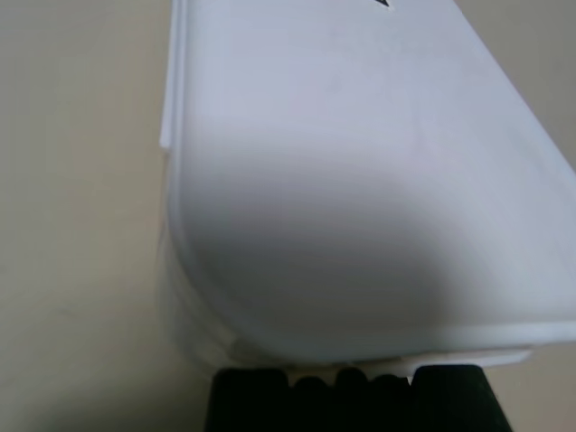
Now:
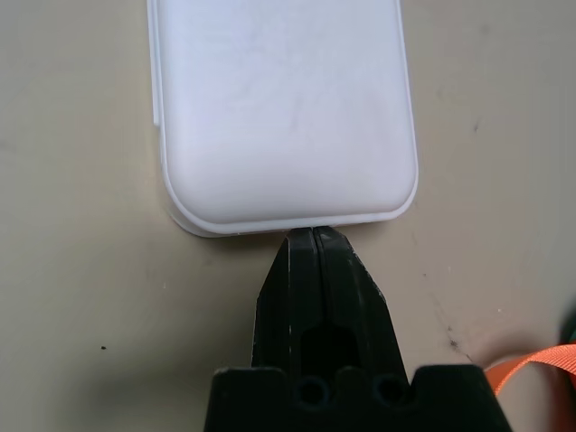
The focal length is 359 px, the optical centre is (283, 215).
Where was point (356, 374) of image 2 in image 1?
on the gripper
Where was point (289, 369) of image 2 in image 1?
on the gripper
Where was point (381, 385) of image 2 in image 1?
on the gripper
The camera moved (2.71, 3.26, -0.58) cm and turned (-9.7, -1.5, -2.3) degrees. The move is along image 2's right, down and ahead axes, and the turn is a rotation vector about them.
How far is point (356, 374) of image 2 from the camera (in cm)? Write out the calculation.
Same point in image 1: it moves with the camera, so can't triangulate
Estimated depth ≈ 6.0 cm
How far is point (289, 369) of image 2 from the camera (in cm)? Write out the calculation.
Same point in image 1: it moves with the camera, so can't triangulate
Estimated depth ≈ 6.9 cm
